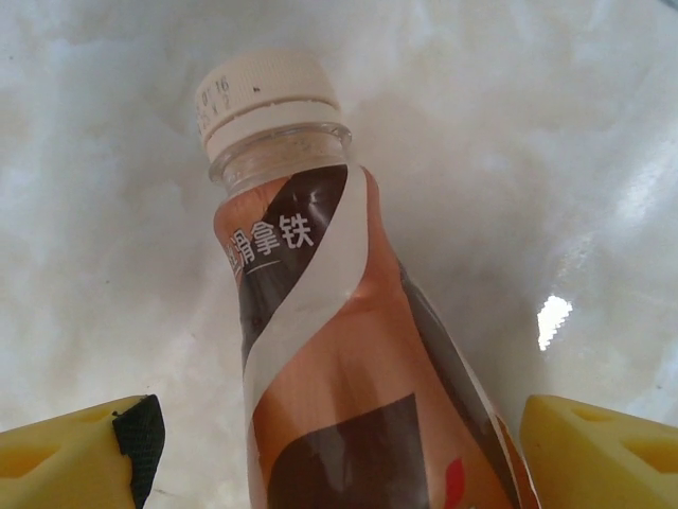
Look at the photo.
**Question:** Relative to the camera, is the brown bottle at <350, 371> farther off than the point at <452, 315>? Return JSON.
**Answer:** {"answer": false}

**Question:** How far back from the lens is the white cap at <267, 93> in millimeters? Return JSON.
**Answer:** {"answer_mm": 79}

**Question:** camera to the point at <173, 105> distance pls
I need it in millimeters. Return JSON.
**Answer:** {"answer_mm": 116}

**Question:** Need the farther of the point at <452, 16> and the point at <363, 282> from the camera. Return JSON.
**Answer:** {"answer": "point at <452, 16>"}

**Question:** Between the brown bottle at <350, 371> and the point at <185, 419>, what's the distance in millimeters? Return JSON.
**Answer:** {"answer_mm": 82}

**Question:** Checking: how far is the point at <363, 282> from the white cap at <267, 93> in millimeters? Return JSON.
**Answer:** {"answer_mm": 41}

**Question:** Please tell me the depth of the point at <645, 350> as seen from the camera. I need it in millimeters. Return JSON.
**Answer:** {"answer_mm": 111}

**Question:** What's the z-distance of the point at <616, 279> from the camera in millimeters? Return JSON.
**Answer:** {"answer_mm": 109}

